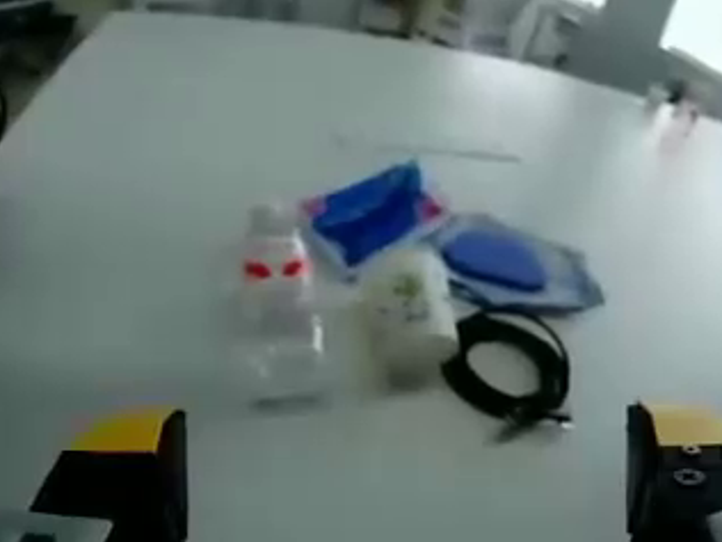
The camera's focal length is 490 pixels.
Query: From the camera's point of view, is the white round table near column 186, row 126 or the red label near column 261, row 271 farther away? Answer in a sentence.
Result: Of the red label near column 261, row 271 and the white round table near column 186, row 126, the one sitting further away is the white round table.
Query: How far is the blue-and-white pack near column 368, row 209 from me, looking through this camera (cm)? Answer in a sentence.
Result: From the viewpoint of this photo, the blue-and-white pack near column 368, row 209 is 45.4 cm away.
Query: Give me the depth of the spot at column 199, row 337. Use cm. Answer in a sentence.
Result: The distance between the lens and the spot at column 199, row 337 is 35.1 cm.
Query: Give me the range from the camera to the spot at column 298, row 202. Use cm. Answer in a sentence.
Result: The spot at column 298, row 202 sits 50.8 cm from the camera.
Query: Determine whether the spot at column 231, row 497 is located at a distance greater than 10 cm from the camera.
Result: Yes
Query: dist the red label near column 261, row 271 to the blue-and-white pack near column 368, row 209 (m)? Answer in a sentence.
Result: The segment joining the red label near column 261, row 271 and the blue-and-white pack near column 368, row 209 has a length of 0.146 m.
